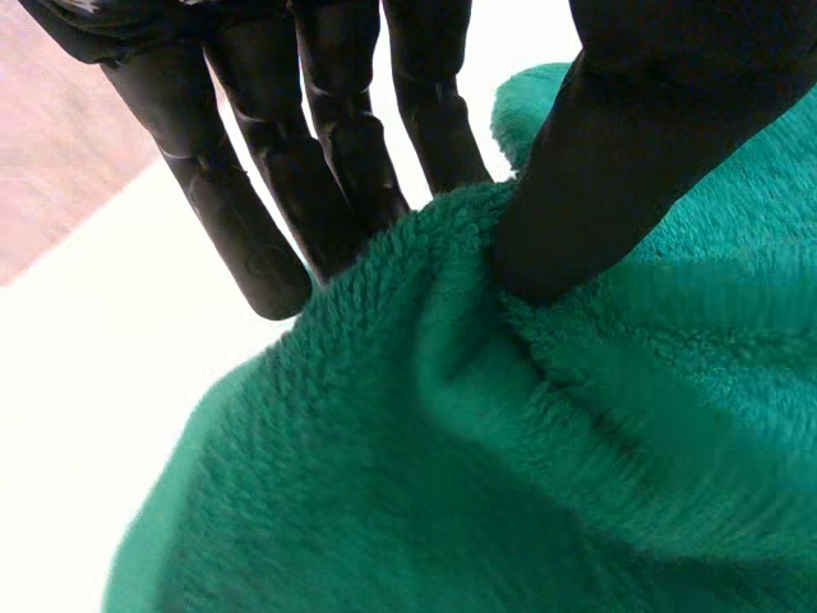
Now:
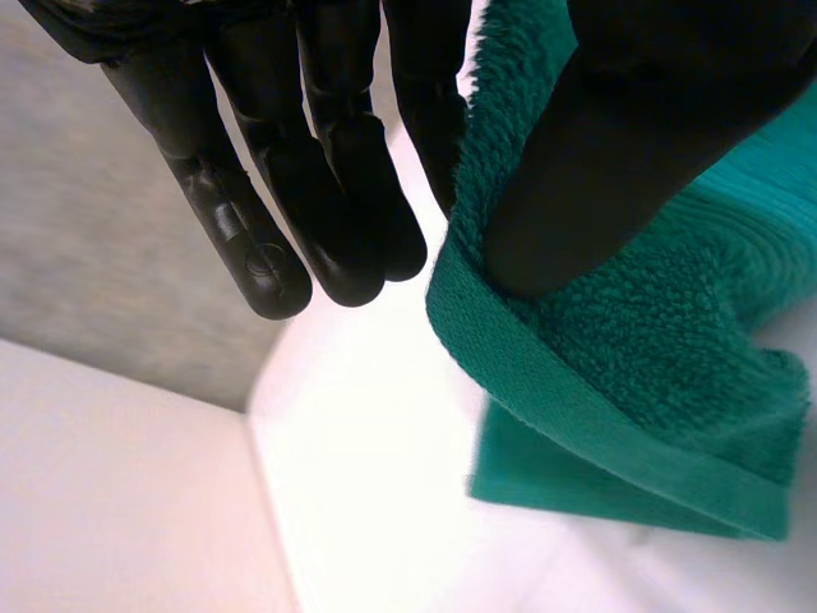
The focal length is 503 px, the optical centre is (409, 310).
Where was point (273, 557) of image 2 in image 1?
out of view
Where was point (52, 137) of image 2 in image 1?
out of view
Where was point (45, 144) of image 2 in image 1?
out of view
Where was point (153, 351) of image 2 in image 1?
out of view
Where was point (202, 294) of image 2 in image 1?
out of view
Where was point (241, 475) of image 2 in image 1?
out of view
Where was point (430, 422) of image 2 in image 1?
[70, 449]
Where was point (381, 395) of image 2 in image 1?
[41, 401]
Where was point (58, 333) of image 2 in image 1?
out of view
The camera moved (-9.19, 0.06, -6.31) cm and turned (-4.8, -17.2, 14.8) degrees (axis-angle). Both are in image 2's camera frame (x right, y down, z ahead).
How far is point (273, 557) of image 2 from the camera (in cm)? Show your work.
Match in image 1: out of view, so can't triangulate
Depth ≈ 48.7 cm
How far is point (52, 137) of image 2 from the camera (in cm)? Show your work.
Match in image 1: out of view, so can't triangulate
Depth ≈ 55.3 cm
